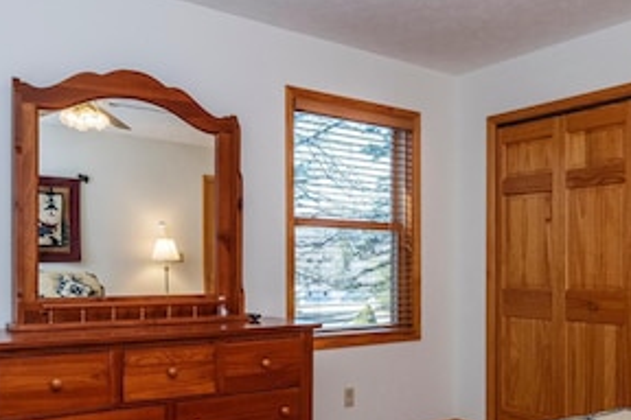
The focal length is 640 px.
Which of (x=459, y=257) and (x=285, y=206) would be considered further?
(x=459, y=257)

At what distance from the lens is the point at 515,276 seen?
4.09 metres

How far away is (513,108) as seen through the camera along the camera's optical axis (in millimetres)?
4199

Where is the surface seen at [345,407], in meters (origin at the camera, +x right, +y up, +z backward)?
(0.18, -1.21, -3.75)

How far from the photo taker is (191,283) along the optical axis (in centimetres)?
314

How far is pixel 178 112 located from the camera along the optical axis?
3.22m

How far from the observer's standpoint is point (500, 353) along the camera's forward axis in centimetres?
412

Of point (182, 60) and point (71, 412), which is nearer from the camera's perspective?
point (71, 412)

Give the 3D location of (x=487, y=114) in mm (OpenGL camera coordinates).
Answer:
(1154, 614, -4363)

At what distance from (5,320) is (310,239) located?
5.61 feet

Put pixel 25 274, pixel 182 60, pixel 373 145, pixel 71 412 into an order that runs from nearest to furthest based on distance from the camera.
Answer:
pixel 71 412, pixel 25 274, pixel 182 60, pixel 373 145

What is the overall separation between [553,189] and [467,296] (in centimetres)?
95

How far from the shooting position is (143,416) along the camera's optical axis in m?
2.49

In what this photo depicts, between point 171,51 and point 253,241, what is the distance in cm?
104

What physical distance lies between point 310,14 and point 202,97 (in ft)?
2.35

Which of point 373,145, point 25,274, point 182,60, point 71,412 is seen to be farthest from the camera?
point 373,145

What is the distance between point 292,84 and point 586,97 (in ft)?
5.56

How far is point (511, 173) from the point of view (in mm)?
4185

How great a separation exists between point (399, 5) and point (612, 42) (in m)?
1.27

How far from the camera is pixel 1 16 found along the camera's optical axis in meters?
2.93

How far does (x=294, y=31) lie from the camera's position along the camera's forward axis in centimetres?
381

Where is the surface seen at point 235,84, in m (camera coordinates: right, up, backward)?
(-0.42, 0.65, -3.56)

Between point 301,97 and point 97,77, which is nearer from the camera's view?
point 97,77
